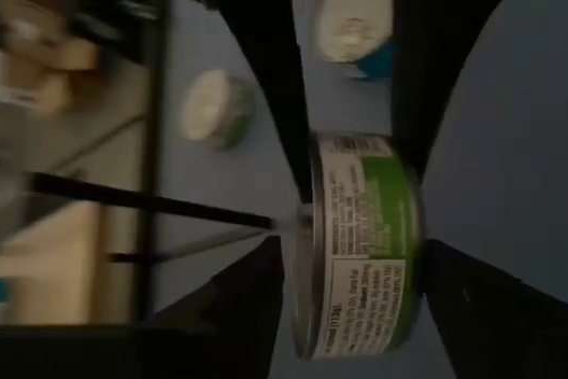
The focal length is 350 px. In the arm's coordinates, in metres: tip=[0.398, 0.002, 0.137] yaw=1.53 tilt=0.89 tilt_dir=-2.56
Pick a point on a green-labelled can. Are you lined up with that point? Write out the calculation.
Green-labelled can: pixel (358, 242)
Going straight down, the gripper lands at: (358, 257)
Gap right in the picture ~ 0.007 m
Gap up in the picture ~ 0.002 m
Picture right, in the arm's axes = (cos(yaw), sin(yaw)) = (cos(1.53), sin(1.53)) = (0.041, 0.999)
Picture up, in the arm's axes = (-sin(yaw), cos(yaw)) = (-0.999, 0.041)
Move = gap right * picture right + gap up * picture up = 0.007 * (0.041, 0.999) + 0.002 * (-0.999, 0.041) = (-0.002, 0.007) m
New position = tip + move = (0.398, 0.002) + (-0.002, 0.007) = (0.396, 0.009) m
Distance to move = sqrt((-0.002)**2 + 0.007**2) = 0.007 m
Lined up (within 0.02 m)? 0.007 < 0.02, so yes
